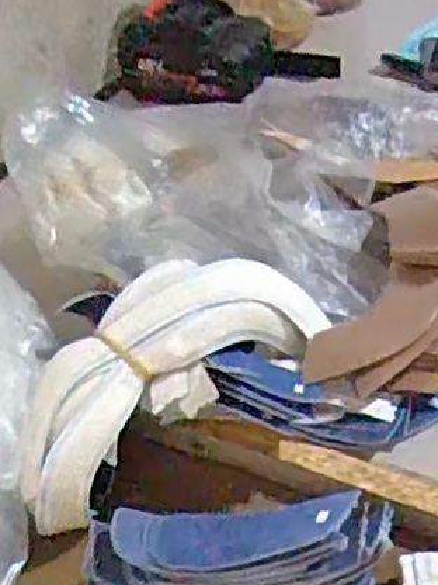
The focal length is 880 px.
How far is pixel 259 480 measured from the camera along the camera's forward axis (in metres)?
0.481

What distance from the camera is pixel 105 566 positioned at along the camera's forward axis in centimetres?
39.8

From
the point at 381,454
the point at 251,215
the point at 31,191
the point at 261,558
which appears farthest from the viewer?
the point at 31,191

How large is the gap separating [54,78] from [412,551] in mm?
543

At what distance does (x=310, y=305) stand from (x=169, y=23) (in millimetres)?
353

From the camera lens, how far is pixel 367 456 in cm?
44.9

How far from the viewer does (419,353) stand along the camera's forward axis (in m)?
0.458

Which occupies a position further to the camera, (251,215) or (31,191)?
(31,191)

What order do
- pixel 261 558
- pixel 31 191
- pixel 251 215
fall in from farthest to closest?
pixel 31 191 > pixel 251 215 > pixel 261 558

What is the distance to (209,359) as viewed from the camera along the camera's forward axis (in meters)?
0.441

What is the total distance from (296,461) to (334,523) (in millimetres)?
65

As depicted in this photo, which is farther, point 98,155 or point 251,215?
point 98,155

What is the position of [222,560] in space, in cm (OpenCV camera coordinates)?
(0.1, 12.2, 39.5)

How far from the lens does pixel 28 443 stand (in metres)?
0.440

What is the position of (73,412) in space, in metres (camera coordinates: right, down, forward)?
(-0.068, 0.058, 0.427)

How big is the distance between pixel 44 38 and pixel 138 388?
435 millimetres

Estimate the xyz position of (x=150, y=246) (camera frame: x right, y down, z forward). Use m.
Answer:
(-0.038, -0.025, 0.533)

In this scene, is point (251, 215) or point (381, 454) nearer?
point (381, 454)

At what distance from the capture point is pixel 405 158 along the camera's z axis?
60.0 centimetres

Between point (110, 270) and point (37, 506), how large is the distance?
0.493ft

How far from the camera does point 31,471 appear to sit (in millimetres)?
440

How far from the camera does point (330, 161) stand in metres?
0.520

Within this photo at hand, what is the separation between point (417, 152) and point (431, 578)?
0.330 metres
